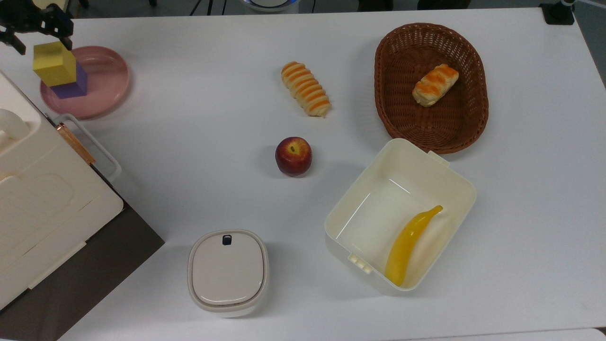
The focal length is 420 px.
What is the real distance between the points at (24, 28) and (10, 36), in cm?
3.5
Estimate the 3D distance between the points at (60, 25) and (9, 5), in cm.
8.9
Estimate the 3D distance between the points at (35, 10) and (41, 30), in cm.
4.0
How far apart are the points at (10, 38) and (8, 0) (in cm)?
11.6
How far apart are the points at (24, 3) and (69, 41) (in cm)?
11.5
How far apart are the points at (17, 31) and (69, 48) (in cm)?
8.9
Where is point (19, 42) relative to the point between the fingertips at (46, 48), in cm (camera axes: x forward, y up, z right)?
-1.8, 0.5, -4.2
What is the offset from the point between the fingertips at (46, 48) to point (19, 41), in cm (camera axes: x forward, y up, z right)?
-1.8, 0.8, -4.3
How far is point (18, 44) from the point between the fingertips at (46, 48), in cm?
4.8
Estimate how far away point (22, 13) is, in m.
0.730
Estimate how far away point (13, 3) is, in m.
0.706
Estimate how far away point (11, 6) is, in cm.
70.7
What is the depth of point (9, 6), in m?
0.705
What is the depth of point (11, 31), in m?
0.773
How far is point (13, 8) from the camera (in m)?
0.712
